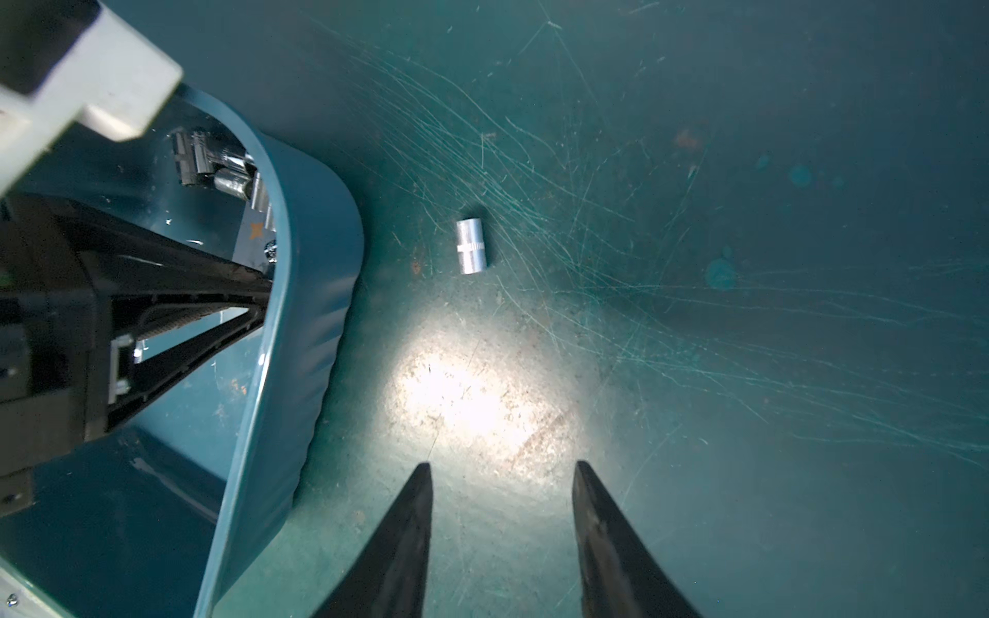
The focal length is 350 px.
From where the fingers are now, what move reaches the loose socket? Give all three directions. Report lengths in cm.
Move 1cm to the left, 3cm up and 9cm forward.
